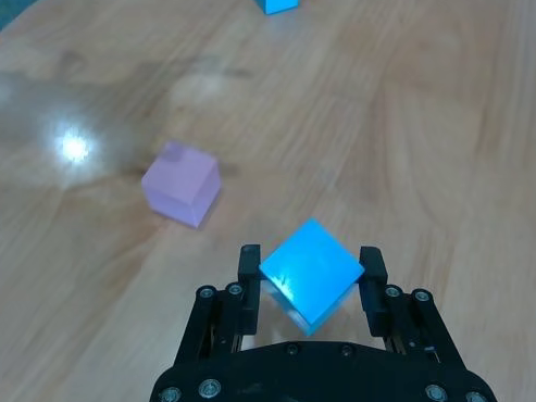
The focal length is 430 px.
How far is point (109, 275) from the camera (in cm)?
22.3
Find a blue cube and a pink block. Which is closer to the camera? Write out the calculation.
Blue cube: pixel (313, 272), depth ≈ 15.4 cm
Pink block: pixel (183, 179), depth ≈ 22.4 cm
Compare the depths: 15.4 < 22.4
Answer: blue cube
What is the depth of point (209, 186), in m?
0.236
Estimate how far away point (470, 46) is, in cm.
34.5
